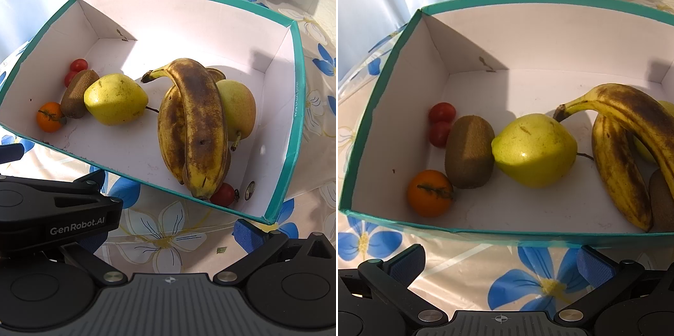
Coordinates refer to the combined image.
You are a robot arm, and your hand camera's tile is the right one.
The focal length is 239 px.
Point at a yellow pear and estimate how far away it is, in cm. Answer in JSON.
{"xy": [534, 150], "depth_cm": 17.1}
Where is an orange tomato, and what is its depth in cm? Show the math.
Pixel: (429, 193)
Edge pixels: (414, 176), (446, 212)
Apparent size = √((446 - 414)² + (212 - 176)²) = 48 px
Actual size ≈ 4.2 cm
Distance = focal length · actual size / apparent size = 239 · 4.2 / 48 = 20.9 cm
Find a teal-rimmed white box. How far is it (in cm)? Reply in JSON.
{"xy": [382, 220], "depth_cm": 12.0}
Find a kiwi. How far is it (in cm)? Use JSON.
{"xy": [470, 151], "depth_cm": 19.7}
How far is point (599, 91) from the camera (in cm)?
18.1
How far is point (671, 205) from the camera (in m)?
0.146
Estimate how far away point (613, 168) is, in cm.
18.1
